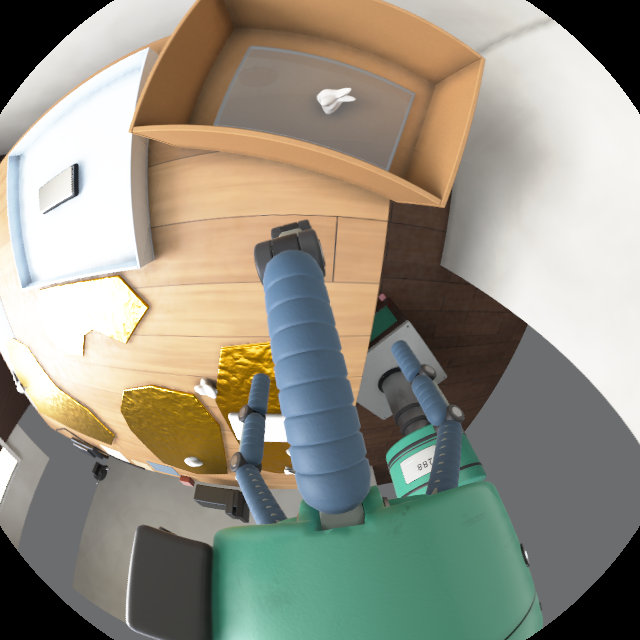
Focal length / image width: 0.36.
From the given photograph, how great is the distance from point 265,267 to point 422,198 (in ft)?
0.846

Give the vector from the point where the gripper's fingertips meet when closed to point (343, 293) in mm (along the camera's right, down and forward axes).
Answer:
(44, -58, 256)

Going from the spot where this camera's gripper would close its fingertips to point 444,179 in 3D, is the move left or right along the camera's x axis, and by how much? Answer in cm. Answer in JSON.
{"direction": "right", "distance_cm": 15.2}

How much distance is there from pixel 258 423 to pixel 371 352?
0.924 metres

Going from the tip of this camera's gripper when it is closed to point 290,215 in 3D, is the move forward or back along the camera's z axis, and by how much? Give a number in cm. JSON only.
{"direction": "forward", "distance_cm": 17.6}

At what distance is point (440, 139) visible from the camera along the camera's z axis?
0.222 meters

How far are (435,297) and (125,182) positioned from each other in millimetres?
1483

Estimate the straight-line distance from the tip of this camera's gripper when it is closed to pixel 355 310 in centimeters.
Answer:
28.6

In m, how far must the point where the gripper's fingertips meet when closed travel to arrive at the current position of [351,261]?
0.258

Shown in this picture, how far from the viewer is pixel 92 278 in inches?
13.61

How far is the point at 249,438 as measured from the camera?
0.444 ft

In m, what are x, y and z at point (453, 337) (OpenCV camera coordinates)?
(0.959, 0.126, 1.454)

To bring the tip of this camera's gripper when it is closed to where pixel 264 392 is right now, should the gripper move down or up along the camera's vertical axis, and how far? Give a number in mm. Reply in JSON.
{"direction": "down", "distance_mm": 51}

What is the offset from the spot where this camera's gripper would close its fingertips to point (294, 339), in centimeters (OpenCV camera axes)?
(-0.6, -0.4, -13.1)

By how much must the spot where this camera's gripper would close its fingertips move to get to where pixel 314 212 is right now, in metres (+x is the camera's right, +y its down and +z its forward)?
(-0.010, -0.187, 0.177)

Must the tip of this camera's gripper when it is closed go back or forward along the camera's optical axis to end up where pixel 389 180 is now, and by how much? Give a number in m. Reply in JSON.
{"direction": "forward", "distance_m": 0.037}

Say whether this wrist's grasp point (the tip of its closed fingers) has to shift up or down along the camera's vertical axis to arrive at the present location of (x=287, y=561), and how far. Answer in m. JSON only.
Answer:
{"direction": "down", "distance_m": 0.036}

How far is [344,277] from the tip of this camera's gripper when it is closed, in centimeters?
25.9

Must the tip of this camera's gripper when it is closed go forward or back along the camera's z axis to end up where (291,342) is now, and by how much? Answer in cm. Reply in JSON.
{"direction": "back", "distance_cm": 13.1}

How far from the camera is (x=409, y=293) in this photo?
125.2 centimetres
